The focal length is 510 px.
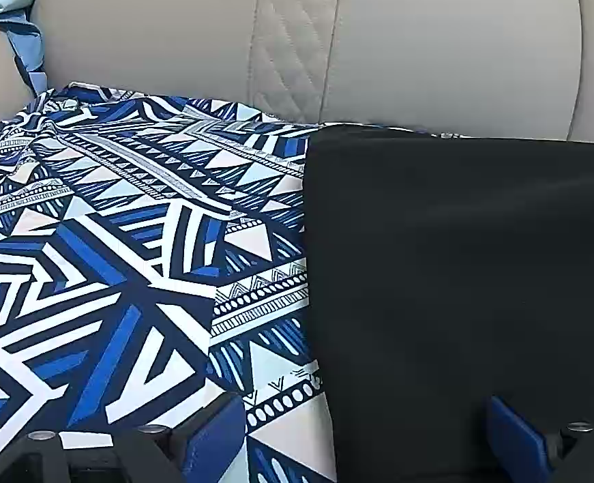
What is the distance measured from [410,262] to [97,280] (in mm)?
133

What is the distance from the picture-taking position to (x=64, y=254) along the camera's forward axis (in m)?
0.227

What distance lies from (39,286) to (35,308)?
0.050ft

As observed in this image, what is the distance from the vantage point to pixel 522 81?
1.641ft

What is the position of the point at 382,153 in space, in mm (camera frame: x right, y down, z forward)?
(43, -46, 255)

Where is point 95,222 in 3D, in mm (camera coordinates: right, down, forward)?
(-107, -11, 254)

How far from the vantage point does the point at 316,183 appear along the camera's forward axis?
0.244 m

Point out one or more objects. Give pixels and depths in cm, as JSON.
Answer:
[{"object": "patterned sheet", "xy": [32, 288], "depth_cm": 20.6}, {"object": "black pants", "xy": [509, 288], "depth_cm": 17.1}]

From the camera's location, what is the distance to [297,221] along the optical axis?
0.857 ft

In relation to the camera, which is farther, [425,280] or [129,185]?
[129,185]

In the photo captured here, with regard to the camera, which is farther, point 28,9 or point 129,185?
point 28,9

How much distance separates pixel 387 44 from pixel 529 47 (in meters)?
0.161

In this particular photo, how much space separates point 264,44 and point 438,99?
0.189 metres

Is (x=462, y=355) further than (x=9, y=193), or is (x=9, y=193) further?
(x=9, y=193)

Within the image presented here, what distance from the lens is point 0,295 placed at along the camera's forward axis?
200 millimetres

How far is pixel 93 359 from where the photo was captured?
0.577 ft

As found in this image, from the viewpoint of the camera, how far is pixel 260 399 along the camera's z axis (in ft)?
0.543

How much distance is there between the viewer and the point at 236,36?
500 millimetres
